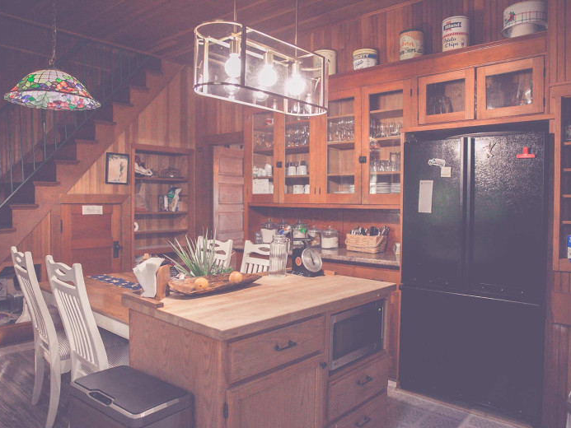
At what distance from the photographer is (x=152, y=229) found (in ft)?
17.8

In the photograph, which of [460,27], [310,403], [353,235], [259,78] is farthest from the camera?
[353,235]

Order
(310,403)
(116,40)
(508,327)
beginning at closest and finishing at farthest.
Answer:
(310,403)
(508,327)
(116,40)

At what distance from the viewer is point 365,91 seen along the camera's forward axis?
365 centimetres

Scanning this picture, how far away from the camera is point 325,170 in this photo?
3.91 m

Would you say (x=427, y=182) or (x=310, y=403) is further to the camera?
(x=427, y=182)

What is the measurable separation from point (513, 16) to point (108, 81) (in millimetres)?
4393

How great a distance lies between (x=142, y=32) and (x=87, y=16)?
551mm

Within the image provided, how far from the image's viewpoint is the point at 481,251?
279 cm

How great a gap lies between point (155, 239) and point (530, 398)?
4302mm

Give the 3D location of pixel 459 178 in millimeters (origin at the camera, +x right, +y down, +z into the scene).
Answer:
(1153, -238, 2865)

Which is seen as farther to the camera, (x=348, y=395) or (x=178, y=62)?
(x=178, y=62)

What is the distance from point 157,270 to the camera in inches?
72.2

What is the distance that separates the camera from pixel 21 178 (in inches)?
184

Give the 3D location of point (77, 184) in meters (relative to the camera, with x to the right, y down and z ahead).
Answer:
(-2.21, -0.31, 4.58)

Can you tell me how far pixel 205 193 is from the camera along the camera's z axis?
18.3 ft

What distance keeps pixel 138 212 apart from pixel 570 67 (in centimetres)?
430

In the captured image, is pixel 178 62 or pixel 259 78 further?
pixel 178 62

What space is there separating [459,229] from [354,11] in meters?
2.23

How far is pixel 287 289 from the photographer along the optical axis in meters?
2.16

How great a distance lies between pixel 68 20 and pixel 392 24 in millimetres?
3076

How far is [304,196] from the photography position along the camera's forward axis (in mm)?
4055

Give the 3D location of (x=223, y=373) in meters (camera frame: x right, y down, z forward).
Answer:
(-0.21, 0.55, 1.48)
